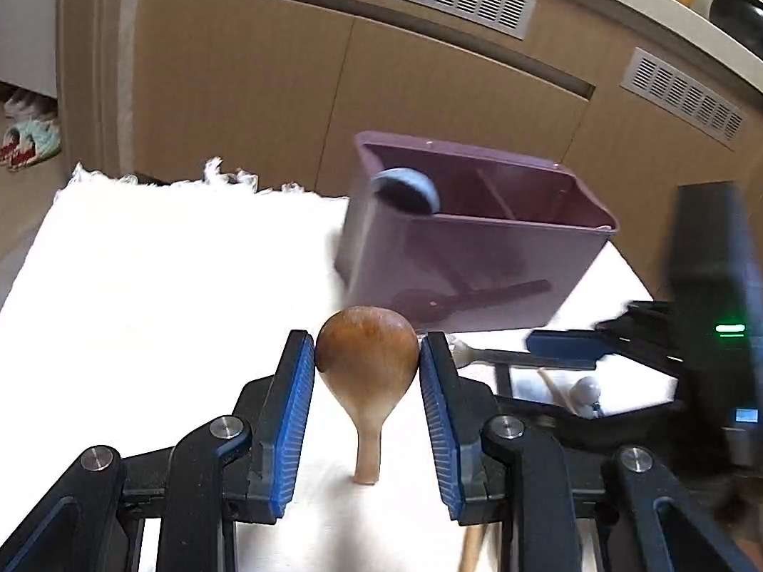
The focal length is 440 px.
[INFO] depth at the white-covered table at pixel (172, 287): 0.279 m
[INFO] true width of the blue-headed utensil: 0.037 m
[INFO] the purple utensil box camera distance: 0.254 m
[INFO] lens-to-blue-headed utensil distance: 0.223 m
